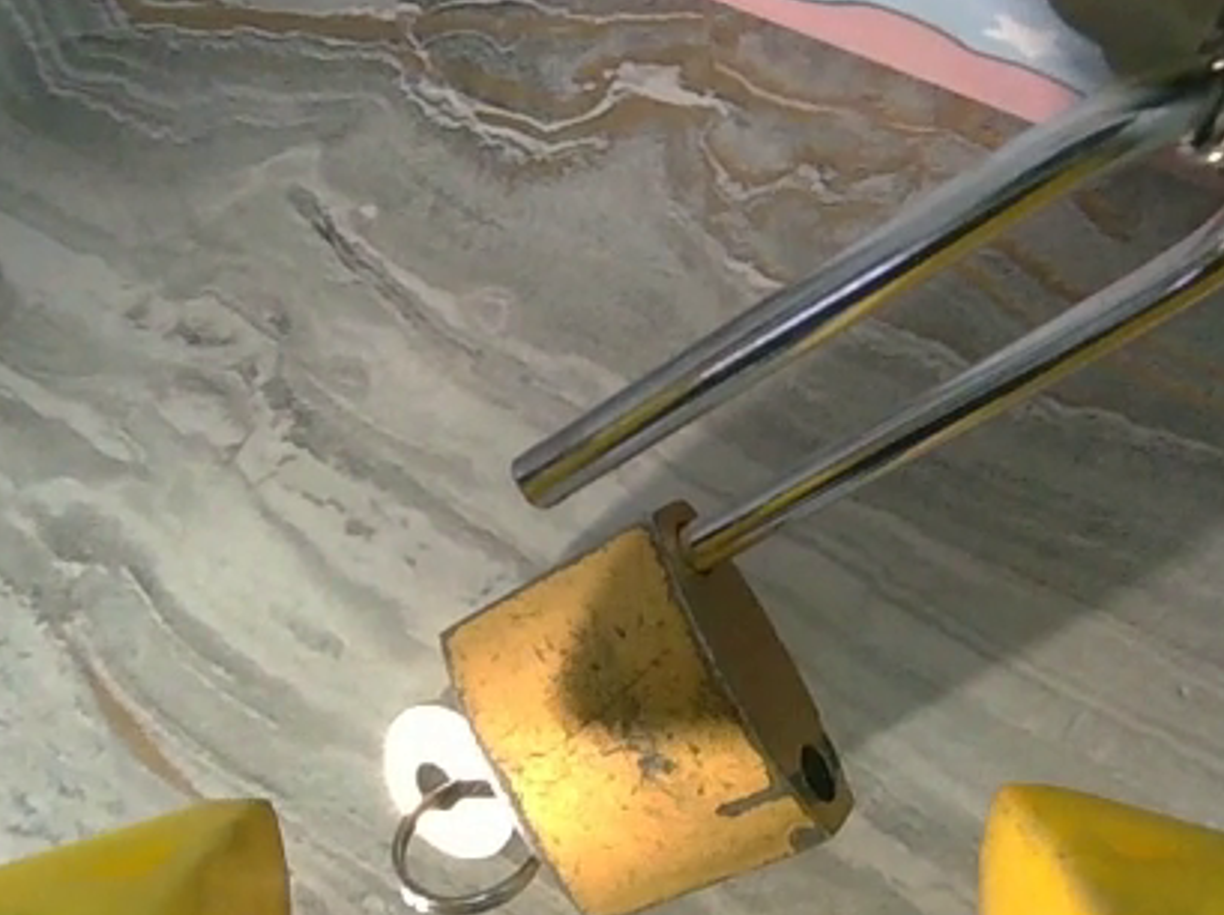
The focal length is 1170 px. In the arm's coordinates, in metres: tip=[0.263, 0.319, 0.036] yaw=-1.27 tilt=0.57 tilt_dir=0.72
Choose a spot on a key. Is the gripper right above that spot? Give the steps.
Key: at (435, 763)
Spot straight below the gripper: (644, 843)
Error right in the picture ≈ -0.024 m
Error up in the picture ≈ 0.002 m
Picture right, in the arm's axes = (cos(yaw), sin(yaw)) = (cos(-1.27), sin(-1.27)) = (0.296, -0.955)
Picture up, in the arm's axes = (-sin(yaw), cos(yaw)) = (0.955, 0.296)
Move = error right × picture right + error up × picture up = -0.024 × (0.296, -0.955) + 0.002 × (0.955, 0.296) = (-0.005, 0.024) m
Goal = tip + move = (0.263, 0.319) + (-0.005, 0.024) = (0.258, 0.343) m
Length of the move = √((-0.005)² + 0.024²) = 0.025 m
Lined up (within 0.02 m)? 0.025 ≥ 0.02, so no
